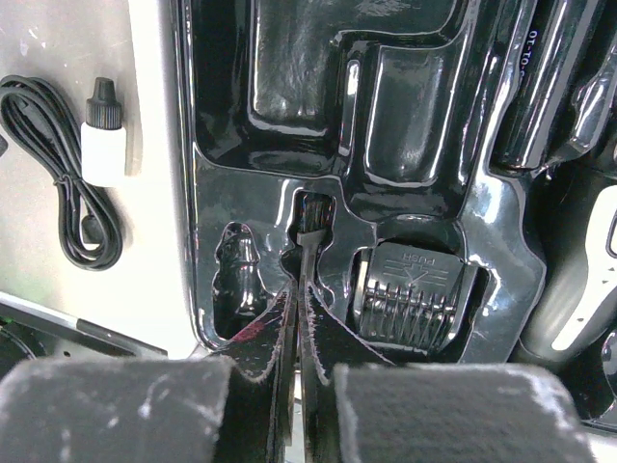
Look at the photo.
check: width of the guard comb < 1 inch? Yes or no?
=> no
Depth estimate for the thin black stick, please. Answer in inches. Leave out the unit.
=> 5.9
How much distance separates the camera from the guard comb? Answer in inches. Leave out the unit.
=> 6.3
